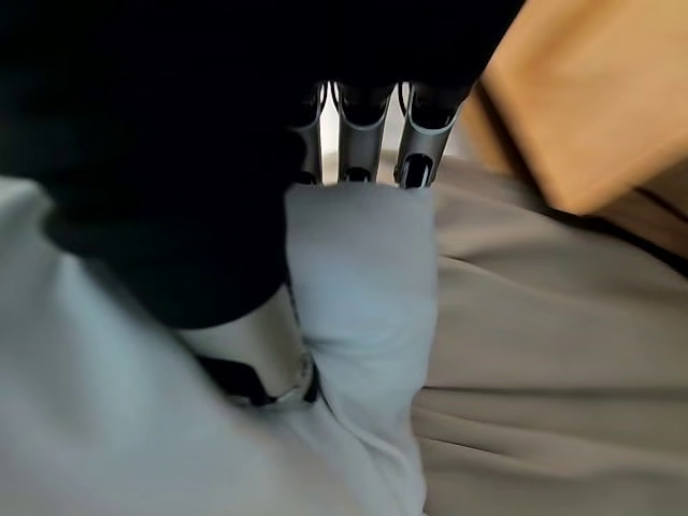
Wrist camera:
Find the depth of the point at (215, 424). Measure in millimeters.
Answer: 83 millimeters
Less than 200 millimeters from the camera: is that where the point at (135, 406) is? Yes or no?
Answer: yes
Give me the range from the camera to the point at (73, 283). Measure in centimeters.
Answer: 8.9 centimeters
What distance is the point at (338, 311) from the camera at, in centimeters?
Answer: 9.7 centimeters
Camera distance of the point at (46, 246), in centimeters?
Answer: 9.1 centimeters
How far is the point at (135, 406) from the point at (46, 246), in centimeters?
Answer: 5.3 centimeters
